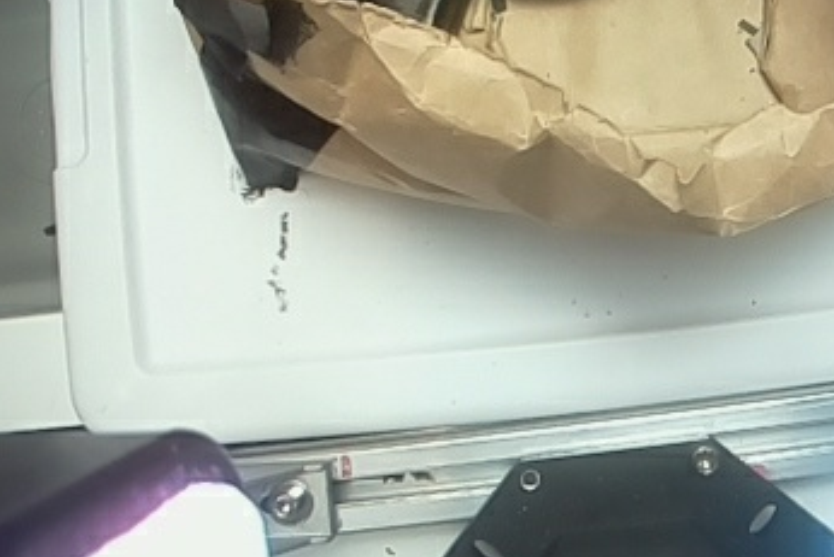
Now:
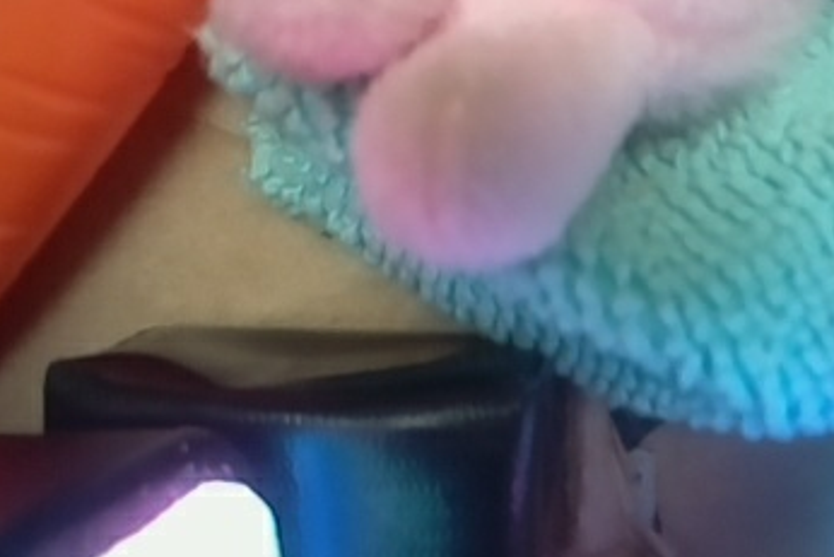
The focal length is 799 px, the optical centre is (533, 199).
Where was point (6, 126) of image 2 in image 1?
out of view
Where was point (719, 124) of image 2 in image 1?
out of view
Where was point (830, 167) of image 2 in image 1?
out of view
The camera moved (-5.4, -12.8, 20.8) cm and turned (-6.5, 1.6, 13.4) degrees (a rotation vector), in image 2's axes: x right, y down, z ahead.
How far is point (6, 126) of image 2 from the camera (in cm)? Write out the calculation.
In image 1: out of view, so can't triangulate
Depth ≈ 6.3 cm
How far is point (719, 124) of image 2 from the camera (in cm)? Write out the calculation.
In image 1: out of view, so can't triangulate
Depth ≈ 6.3 cm
